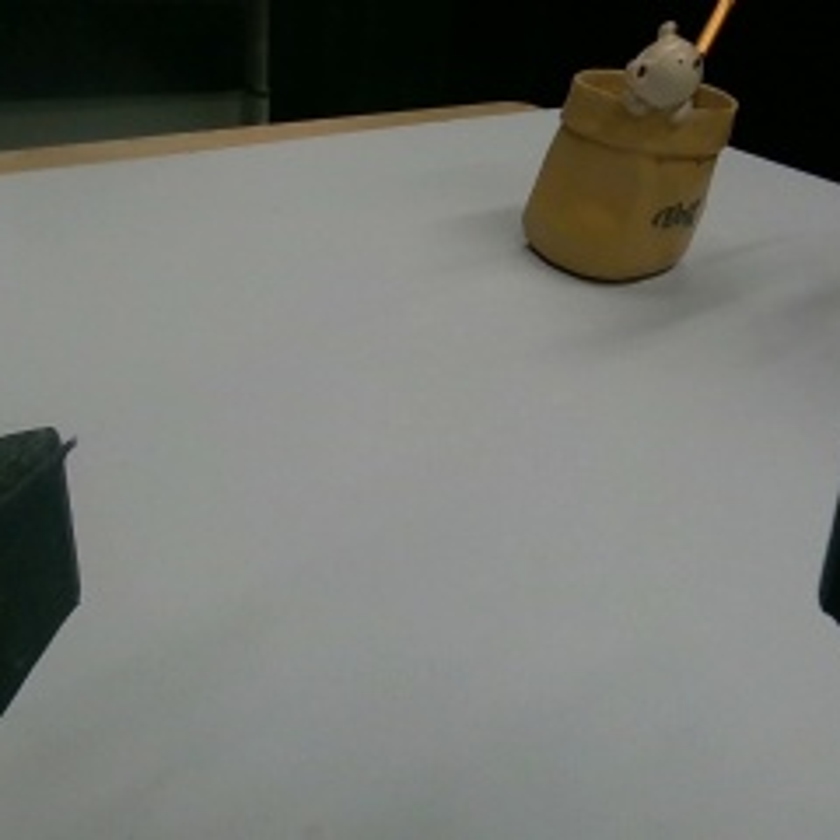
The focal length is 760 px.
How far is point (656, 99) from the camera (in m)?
0.300
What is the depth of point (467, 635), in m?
0.182
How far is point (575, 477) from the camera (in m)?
0.235
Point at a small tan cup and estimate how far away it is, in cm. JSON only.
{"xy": [621, 187], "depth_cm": 32.6}
